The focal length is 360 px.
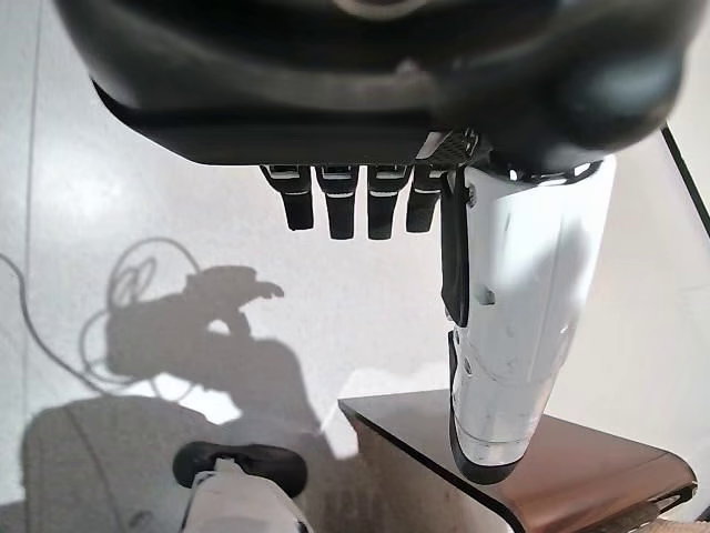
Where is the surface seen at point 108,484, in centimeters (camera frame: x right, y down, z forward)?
(-35.4, 30.8, 49.9)

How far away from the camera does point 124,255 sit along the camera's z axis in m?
0.574

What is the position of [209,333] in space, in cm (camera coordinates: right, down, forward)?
(-25.3, 11.8, 59.1)

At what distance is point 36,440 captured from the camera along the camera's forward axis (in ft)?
1.590

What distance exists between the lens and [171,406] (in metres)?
0.548

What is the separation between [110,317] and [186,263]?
5.18 inches

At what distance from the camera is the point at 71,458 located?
49.3 centimetres

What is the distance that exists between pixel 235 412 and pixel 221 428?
1.14 inches

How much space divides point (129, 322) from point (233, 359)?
0.165m

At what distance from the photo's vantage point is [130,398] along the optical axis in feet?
1.750

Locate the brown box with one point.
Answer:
(543, 472)

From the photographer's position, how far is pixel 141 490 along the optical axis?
1.674 feet

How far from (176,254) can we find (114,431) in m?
0.271

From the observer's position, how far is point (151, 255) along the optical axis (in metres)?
0.587

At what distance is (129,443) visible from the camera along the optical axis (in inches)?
20.45
